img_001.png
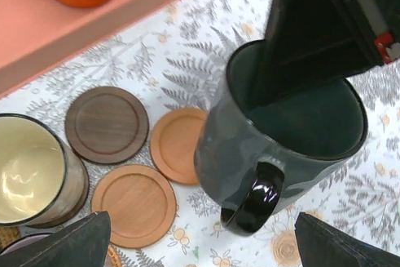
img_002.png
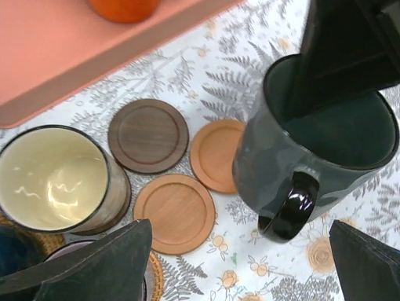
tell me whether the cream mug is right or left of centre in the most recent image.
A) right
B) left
B
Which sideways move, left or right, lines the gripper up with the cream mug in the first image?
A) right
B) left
B
